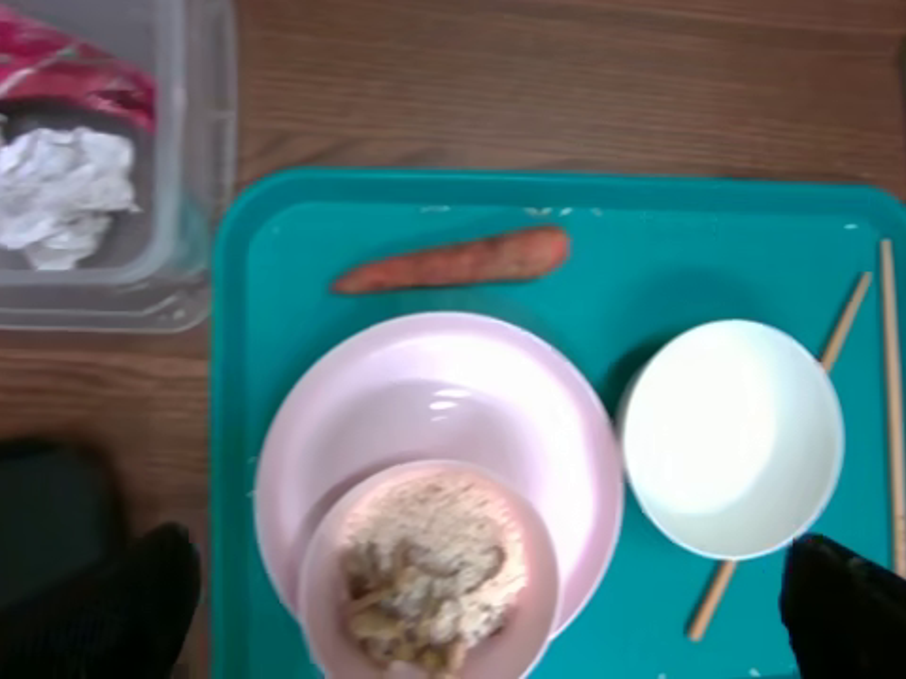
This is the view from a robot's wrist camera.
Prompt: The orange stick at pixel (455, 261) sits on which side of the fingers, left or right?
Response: left

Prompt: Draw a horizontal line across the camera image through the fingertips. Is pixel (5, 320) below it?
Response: no

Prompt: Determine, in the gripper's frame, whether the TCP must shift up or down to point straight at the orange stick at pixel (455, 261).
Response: down

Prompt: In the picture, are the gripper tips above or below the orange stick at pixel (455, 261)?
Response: below

